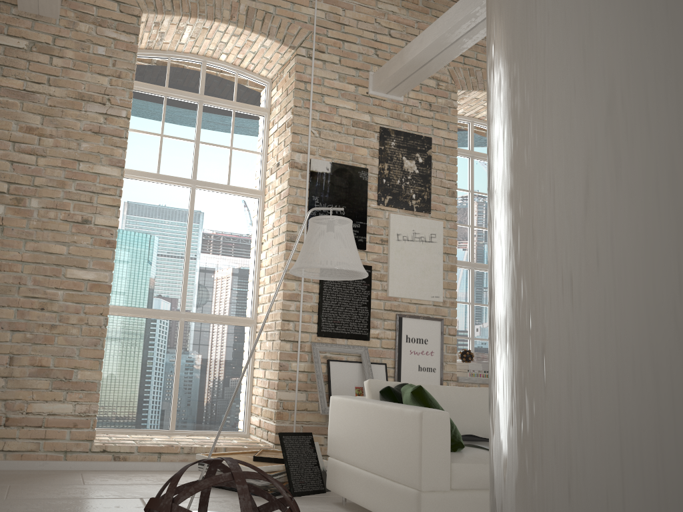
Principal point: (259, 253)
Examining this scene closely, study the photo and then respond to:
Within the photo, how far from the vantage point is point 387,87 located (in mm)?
5634

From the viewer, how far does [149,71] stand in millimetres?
5760

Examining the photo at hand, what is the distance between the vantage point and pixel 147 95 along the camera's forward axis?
571 centimetres

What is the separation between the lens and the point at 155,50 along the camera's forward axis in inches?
227

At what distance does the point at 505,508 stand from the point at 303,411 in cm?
502

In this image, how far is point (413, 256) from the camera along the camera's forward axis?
5.57 m

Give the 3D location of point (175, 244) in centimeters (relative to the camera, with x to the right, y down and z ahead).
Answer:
(-79, -8, 558)

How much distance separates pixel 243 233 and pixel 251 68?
1680 millimetres

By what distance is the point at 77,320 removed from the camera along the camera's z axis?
453cm

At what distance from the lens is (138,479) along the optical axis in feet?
13.6

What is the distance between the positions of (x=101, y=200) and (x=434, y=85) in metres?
3.52

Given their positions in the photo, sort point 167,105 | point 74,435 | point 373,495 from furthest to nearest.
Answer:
point 167,105 > point 74,435 > point 373,495

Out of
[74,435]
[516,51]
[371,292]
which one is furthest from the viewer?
[371,292]

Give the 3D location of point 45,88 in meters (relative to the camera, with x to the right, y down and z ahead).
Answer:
(-1.69, -1.31, 4.71)

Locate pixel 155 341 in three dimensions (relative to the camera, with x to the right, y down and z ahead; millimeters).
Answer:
(-945, 803, 5382)

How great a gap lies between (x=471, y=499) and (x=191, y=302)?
10.4ft

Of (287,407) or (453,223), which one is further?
(453,223)

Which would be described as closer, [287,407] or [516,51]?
[516,51]

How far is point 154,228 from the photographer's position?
554 centimetres

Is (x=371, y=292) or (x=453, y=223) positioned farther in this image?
(x=453, y=223)

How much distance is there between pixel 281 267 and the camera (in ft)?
17.2

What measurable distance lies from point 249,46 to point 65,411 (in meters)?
3.62

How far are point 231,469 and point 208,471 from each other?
0.28 metres
